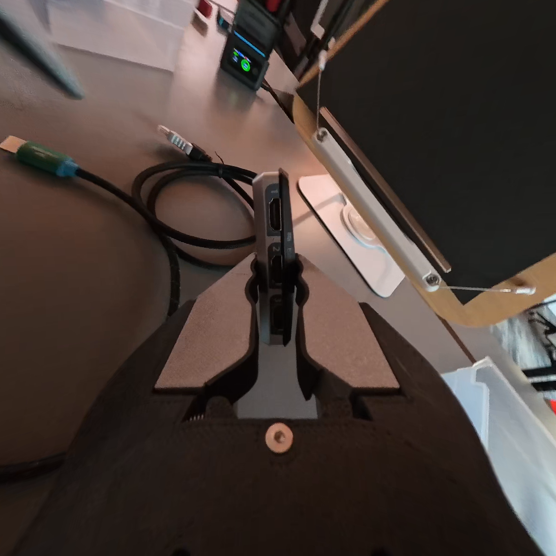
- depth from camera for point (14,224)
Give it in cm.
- roughly 15.0 centimeters
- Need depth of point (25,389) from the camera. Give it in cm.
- roughly 12.1 centimeters
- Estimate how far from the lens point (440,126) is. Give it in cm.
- roughly 22.8 centimeters
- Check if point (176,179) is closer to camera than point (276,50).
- yes
